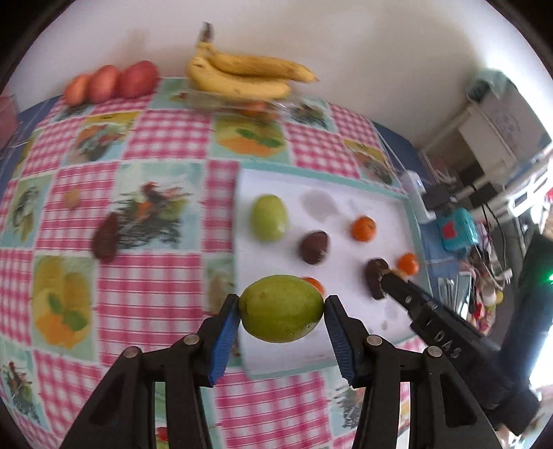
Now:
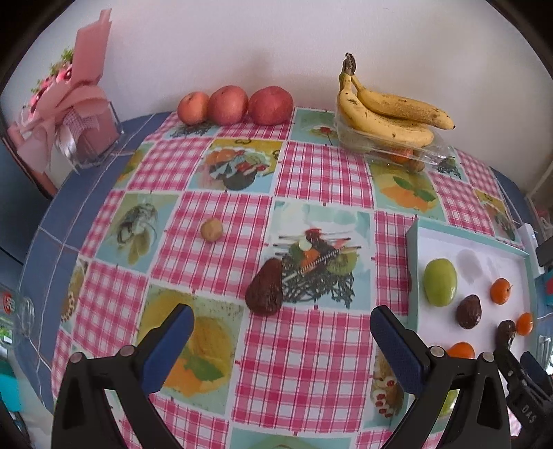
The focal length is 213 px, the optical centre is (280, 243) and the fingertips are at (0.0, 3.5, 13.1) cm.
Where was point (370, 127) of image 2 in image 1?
[212, 87]
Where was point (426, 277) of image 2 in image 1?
[254, 215]
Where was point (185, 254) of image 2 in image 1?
[56, 223]
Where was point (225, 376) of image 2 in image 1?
[88, 323]
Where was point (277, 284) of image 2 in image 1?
[111, 233]
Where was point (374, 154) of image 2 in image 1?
[224, 111]
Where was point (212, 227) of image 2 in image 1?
[71, 196]
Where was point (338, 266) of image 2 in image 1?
[168, 212]
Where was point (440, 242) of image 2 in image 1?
[280, 183]
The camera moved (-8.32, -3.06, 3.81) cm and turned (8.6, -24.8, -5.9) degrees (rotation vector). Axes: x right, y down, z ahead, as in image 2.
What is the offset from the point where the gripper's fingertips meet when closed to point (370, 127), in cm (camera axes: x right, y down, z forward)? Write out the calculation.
In image 1: (212, 87)
Lens distortion: too large to triangulate
Depth ≈ 23.3 cm
Right of the camera ≈ 12.0 cm
Down from the camera ≈ -15.3 cm
From the fingertips = (right, down, depth) − fingertips = (12.0, -15.3, 23.3) − (0.0, 3.5, 13.1) = (12.0, -18.8, 10.2) cm
Would the fingertips close on that exact spot? no
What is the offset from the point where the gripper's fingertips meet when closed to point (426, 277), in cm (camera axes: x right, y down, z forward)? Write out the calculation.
In image 1: (254, 215)
Lens distortion: too large to triangulate
Depth ≈ 17.8 cm
Right of the camera ≈ 15.0 cm
Down from the camera ≈ 3.6 cm
From the fingertips = (right, down, depth) − fingertips = (15.0, 3.6, 17.8) − (0.0, 3.5, 13.1) = (15.0, 0.1, 4.7) cm
Would the fingertips close on that exact spot? no
